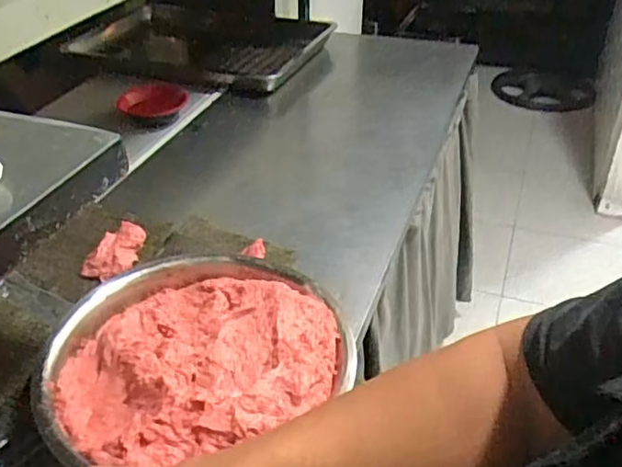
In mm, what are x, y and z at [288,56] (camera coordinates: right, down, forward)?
(-53, -420, 1476)

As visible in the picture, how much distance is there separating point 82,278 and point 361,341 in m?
0.391

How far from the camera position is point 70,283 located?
84.2 centimetres

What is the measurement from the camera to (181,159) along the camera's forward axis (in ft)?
3.852

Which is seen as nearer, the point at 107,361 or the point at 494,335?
the point at 494,335

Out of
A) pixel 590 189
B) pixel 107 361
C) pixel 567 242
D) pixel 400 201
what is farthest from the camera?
pixel 590 189

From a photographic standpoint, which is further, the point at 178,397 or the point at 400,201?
the point at 400,201

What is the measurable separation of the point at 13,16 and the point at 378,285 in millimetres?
607

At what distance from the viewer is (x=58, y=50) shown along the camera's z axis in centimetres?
136.4

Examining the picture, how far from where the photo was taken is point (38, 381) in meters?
0.544

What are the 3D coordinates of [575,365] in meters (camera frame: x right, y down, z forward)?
(0.131, 0.066, 0.319)

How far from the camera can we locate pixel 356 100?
1.352 m

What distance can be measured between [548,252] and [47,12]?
5.613 feet

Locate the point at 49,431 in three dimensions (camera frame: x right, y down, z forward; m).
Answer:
(-0.218, 0.165, 0.505)

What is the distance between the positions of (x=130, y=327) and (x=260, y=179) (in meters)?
0.579

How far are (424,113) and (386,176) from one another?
31.0 centimetres

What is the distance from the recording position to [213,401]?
0.503m

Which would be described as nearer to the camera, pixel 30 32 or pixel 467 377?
pixel 467 377

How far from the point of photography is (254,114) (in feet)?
4.232

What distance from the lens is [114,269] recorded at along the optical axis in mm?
828

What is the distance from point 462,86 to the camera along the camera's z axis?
4.670 feet

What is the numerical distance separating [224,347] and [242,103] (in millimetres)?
829

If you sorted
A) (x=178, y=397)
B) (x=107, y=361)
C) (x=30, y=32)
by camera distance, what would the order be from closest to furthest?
(x=178, y=397), (x=107, y=361), (x=30, y=32)
